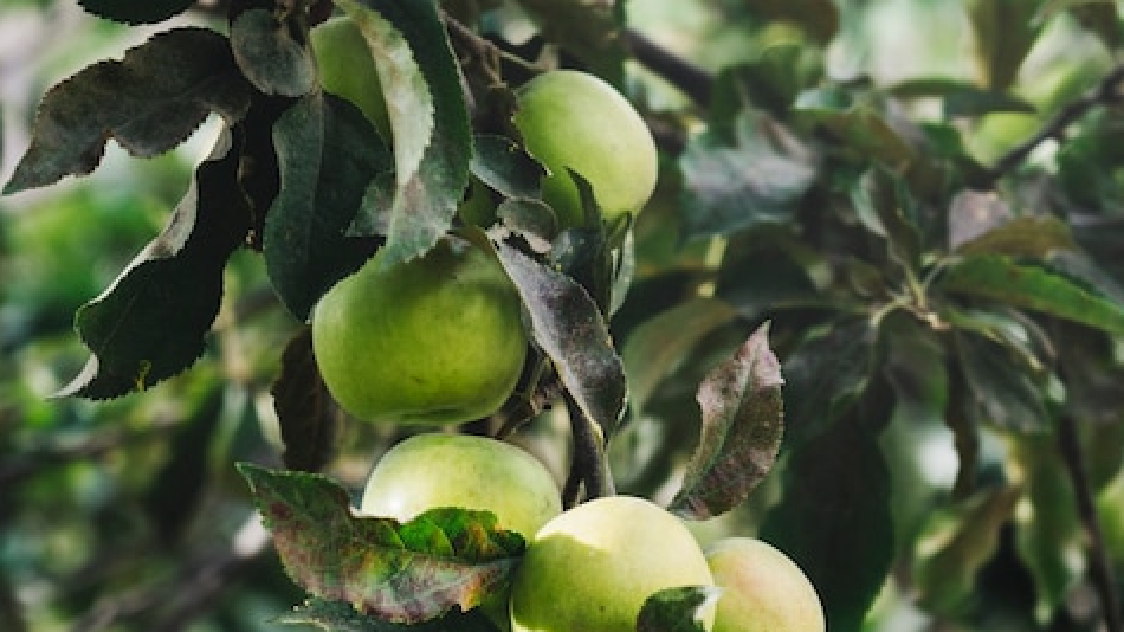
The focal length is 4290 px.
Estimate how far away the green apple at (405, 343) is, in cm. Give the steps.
Edge pixels: (310, 331), (526, 331)
True size: about 6.8 cm
Apparent size = 526 - 310 = 216 px
Depth = focal length * true size / apparent size = 4290 * 6.8 / 216 = 135.1 cm
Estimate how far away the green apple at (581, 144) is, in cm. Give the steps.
Edge pixels: (576, 70), (576, 225)
True size: about 5.1 cm
Apparent size = 225 - 70 = 155 px
Depth = focal length * true size / apparent size = 4290 * 5.1 / 155 = 141.2 cm
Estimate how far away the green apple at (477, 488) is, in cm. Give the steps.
Edge pixels: (368, 476), (562, 506)
True size: about 6.1 cm
Apparent size = sqrt((562 - 368)^2 + (506 - 476)^2) = 196 px
Depth = focal length * true size / apparent size = 4290 * 6.1 / 196 = 133.5 cm
